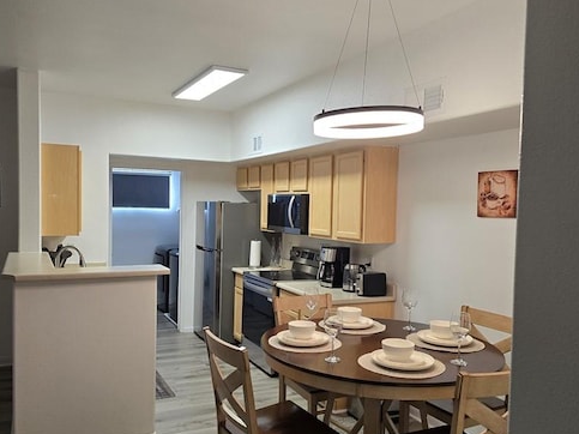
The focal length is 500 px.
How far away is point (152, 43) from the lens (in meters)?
3.34

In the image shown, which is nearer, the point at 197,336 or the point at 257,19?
the point at 257,19

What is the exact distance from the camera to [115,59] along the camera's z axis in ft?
12.2

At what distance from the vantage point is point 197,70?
3977mm

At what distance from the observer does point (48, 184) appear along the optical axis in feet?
14.1

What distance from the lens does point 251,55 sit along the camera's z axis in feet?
11.8

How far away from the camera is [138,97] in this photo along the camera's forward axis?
511 centimetres

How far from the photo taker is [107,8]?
275 cm

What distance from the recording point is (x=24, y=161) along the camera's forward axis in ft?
12.8

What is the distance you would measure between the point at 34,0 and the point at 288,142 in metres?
2.37

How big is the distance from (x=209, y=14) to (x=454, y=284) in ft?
8.02

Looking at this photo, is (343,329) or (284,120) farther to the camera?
(284,120)

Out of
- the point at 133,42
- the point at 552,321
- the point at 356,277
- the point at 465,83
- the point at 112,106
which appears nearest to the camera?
the point at 552,321

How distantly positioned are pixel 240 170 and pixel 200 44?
294cm

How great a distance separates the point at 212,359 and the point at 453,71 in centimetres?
201

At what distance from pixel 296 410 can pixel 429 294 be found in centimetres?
173

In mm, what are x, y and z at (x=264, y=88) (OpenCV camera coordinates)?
(-236, -1189, 4606)

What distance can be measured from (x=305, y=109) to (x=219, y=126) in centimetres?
183

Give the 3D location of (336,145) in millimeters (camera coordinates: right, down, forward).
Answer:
(375, -577, 4056)

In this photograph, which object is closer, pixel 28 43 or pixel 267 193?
pixel 28 43

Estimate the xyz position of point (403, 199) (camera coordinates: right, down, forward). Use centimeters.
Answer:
(93, -14, 410)

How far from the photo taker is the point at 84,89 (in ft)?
15.6

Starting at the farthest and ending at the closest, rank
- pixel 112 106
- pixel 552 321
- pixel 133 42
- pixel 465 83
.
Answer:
pixel 112 106 → pixel 133 42 → pixel 465 83 → pixel 552 321
